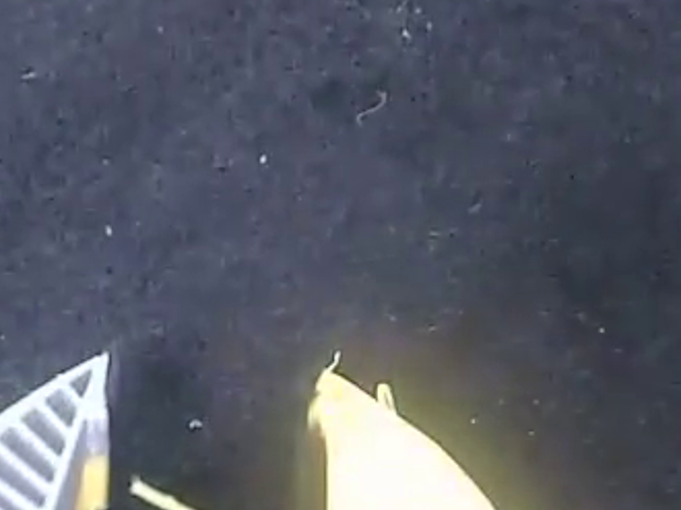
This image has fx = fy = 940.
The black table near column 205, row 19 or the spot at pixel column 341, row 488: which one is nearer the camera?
The spot at pixel column 341, row 488 is closer.

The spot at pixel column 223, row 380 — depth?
I'd estimate 5.3 inches.

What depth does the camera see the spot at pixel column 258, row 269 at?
The spot at pixel column 258, row 269 sits about 5.4 inches away.

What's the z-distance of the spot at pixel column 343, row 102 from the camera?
About 5.6 inches.

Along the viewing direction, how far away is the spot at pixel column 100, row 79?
Estimated at 5.2 inches.

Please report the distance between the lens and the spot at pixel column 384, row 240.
It's about 5.6 inches away.

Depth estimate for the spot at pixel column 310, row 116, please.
About 5.5 inches from the camera.

